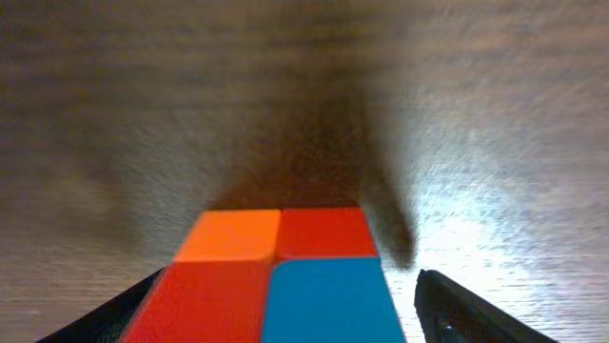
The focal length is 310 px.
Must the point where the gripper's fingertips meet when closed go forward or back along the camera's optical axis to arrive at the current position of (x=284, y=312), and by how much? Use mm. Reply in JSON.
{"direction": "back", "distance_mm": 37}

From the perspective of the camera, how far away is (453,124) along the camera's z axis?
8.4cm

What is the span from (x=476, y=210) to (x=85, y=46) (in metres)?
0.119

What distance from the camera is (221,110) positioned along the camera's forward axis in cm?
8.5

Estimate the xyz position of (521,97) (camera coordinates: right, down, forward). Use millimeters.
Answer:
(58, -19, 81)

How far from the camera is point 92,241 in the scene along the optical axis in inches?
4.04

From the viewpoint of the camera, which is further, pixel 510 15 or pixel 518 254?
pixel 518 254

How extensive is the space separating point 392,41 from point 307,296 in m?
0.063

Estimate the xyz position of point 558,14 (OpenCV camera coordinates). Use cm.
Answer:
(6.2, -3.7, 7.4)

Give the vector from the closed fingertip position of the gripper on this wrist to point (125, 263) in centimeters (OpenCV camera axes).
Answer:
(-6.1, -0.3, 1.1)

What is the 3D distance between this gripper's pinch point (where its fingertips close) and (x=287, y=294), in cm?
3.5

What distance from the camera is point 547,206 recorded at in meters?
0.092

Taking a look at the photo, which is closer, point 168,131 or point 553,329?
point 168,131

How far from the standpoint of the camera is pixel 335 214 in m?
0.090

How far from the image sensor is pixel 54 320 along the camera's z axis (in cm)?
11.7

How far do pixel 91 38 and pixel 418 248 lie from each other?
11.1cm

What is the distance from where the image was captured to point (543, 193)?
0.091 metres

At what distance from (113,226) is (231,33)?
72mm

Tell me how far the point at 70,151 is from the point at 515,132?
0.419ft

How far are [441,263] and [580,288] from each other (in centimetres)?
4.9

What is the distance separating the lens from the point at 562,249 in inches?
3.85

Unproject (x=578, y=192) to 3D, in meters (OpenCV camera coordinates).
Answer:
(0.082, 0.007, 0.090)

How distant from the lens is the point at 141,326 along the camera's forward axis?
0.185 feet

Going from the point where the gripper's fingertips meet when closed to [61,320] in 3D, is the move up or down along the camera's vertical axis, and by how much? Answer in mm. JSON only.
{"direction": "down", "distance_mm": 23}
